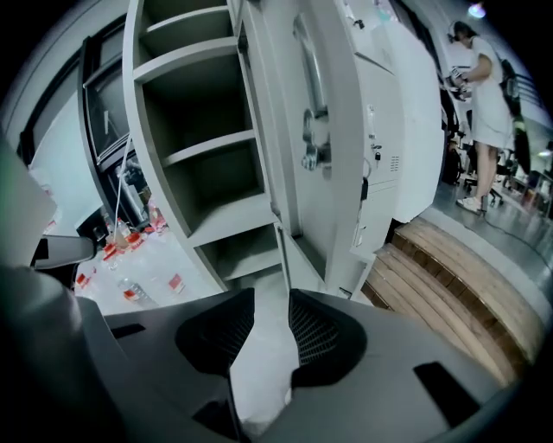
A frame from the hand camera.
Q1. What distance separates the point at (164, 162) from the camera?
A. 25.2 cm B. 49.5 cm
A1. A

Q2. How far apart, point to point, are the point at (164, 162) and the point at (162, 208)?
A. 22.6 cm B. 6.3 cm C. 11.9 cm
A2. C

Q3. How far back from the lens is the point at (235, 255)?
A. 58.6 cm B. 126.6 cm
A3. A

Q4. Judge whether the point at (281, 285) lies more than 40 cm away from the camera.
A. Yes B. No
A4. A

